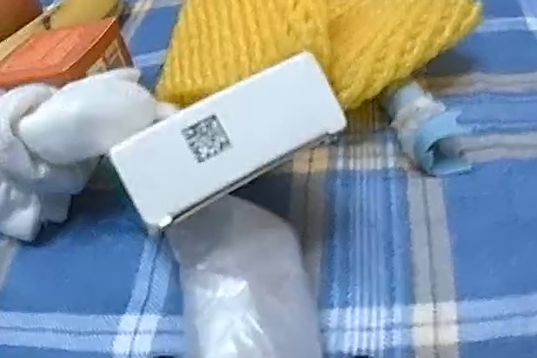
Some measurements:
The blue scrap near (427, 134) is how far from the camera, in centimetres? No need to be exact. I'd estimate 15 cm.
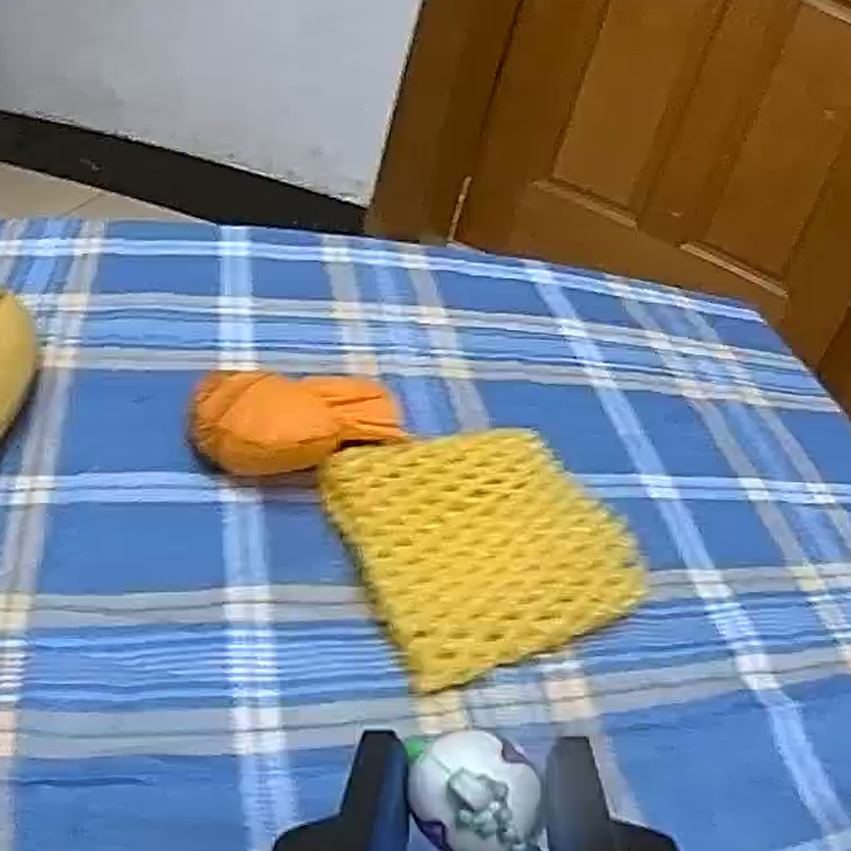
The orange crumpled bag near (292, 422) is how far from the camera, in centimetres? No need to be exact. I'd estimate 23 cm.
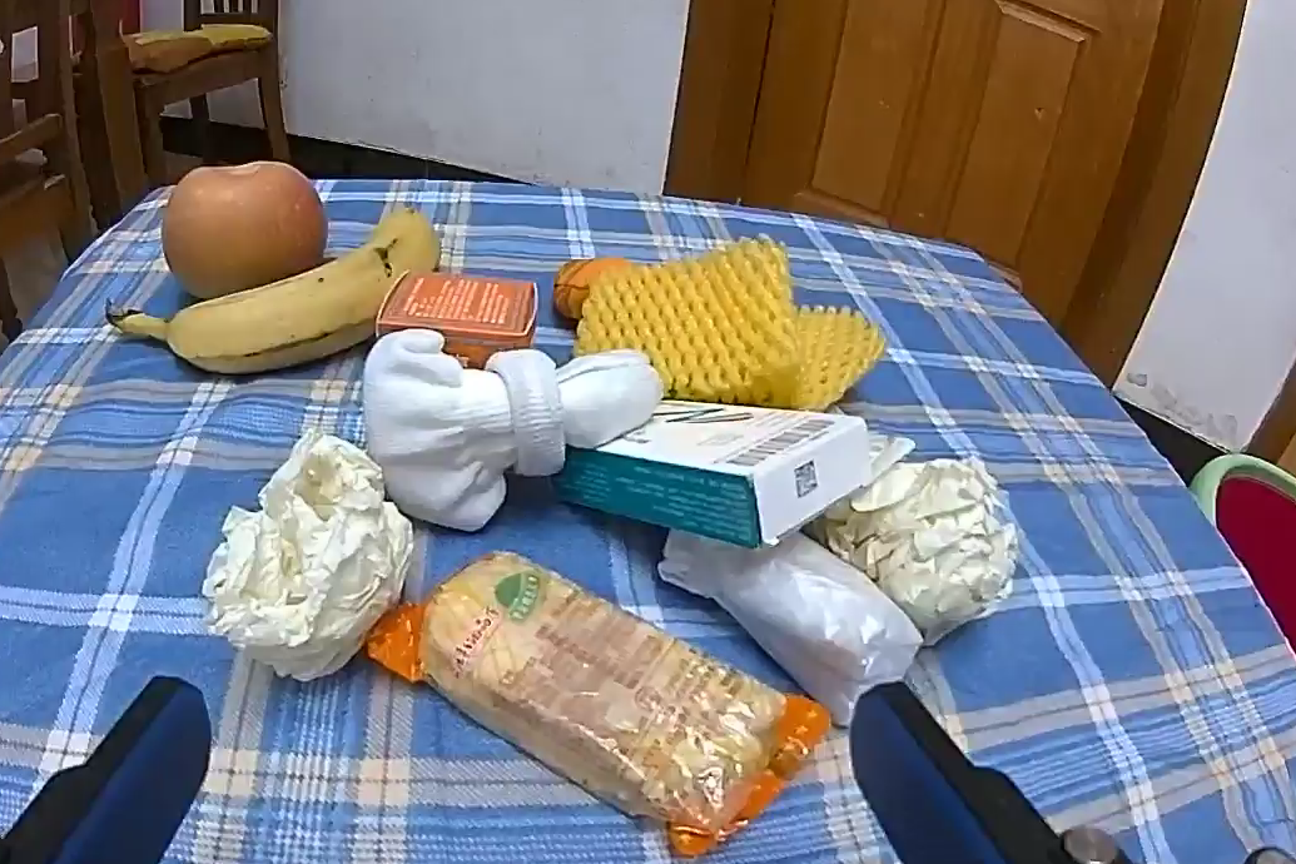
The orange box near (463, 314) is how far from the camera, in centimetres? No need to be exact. I'd estimate 24 cm.
